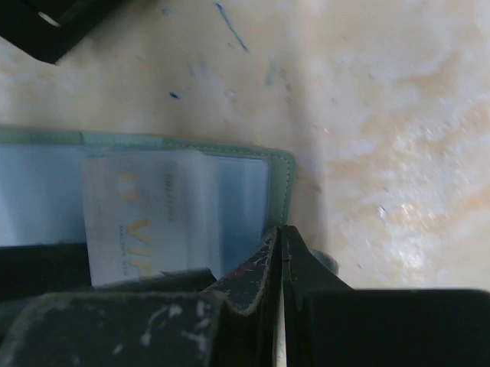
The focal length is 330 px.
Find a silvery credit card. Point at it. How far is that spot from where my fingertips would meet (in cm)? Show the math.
Where the fingertips would meet: pixel (283, 231), depth ≈ 14.9 cm
Silvery credit card: pixel (133, 209), depth ≈ 14.2 cm
Forward = object depth − fingertip depth = 14.2 − 14.9 = -0.7 cm
Right of the fingertips ≈ -6.4 cm
Down from the fingertips ≈ -1.0 cm
Total distance = √(forward² + right² + down²) = √((-0.7)² + (-6.4)² + (-1.0)²) = 6.5 cm
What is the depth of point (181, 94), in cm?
14.8
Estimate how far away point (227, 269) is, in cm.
15.5
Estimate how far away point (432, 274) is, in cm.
15.1
